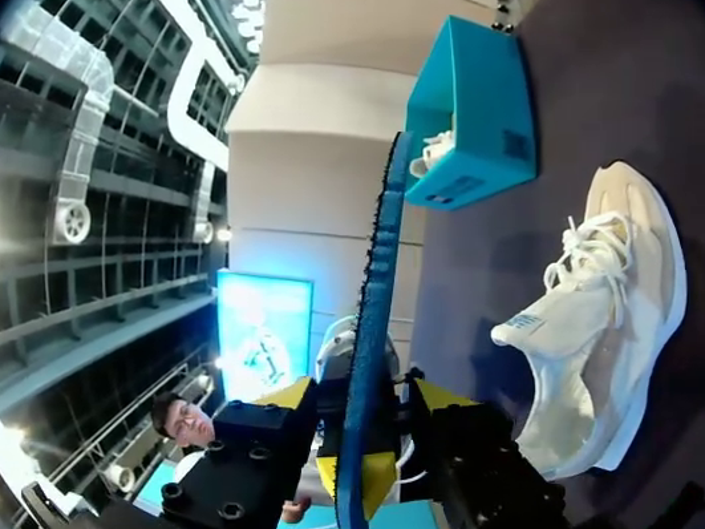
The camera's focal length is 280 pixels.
Prompt: Who is nearer to the camera, point (296, 45) or point (170, 116)? Answer in a sentence.
Response: Point (296, 45) and point (170, 116) differ in depth, and the closer of them is point (296, 45).

Prompt: What's the depth of point (514, 129) in this frame, in m? Answer in a sentence.
Response: Point (514, 129) lies at roughly 0.33 metres from the camera.

Prompt: Distance from camera: which is greater, point (214, 120) or point (270, 253)? Answer in a sentence.
Response: Of point (214, 120) and point (270, 253), the one with the larger depth is point (214, 120).

Prompt: What distance is there between point (170, 116) and point (141, 285), in m? Answer in a sentence.
Response: The segment joining point (170, 116) and point (141, 285) has a length of 3.52 metres.

